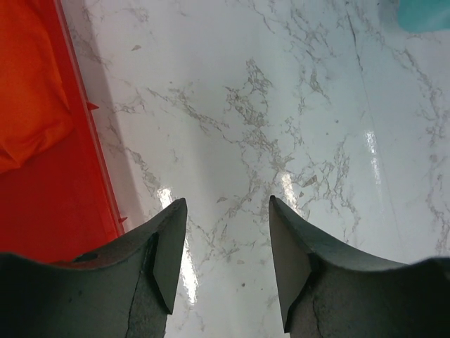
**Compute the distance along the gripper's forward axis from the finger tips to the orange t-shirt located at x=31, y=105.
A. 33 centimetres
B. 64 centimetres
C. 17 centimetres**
C.

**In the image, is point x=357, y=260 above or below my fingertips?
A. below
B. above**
A.

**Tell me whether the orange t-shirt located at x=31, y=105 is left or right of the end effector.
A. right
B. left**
B.

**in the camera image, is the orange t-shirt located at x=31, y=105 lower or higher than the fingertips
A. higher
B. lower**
A.

